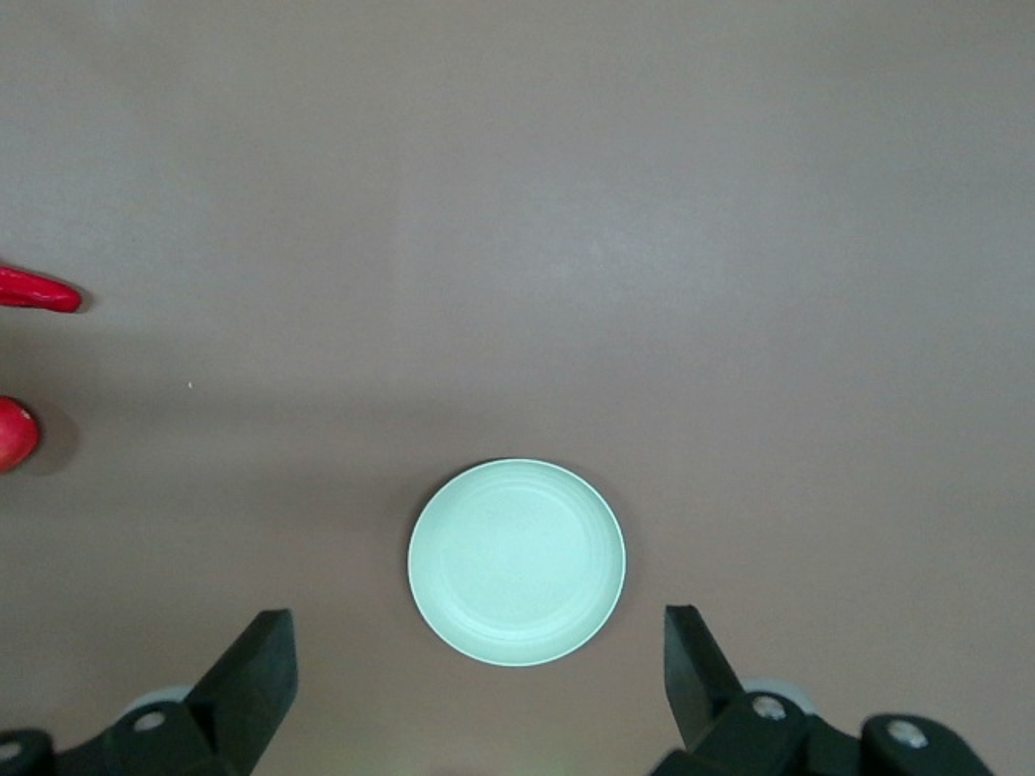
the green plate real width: 22.5 centimetres
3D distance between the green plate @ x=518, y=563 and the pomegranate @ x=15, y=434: 50.2 centimetres
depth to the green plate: 65.8 centimetres
